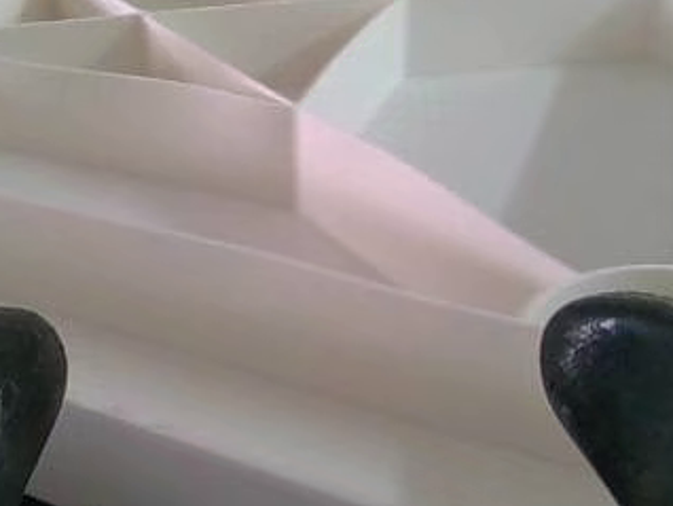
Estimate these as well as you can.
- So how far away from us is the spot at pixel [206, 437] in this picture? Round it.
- Roughly 5 in from the viewpoint.
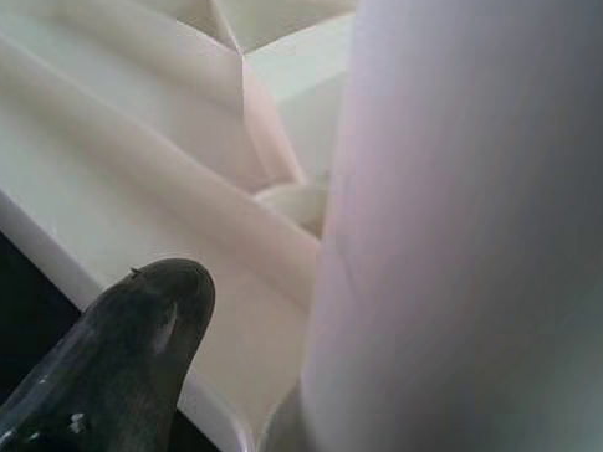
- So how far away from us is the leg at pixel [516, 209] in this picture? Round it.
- Roughly 2 in from the viewpoint.
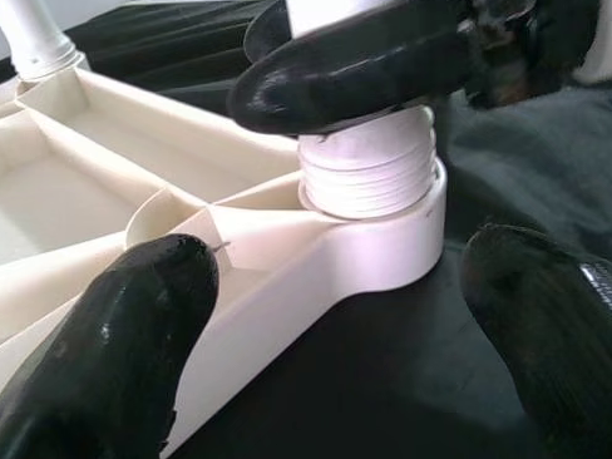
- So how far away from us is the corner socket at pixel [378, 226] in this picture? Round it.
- Roughly 8 in from the viewpoint.
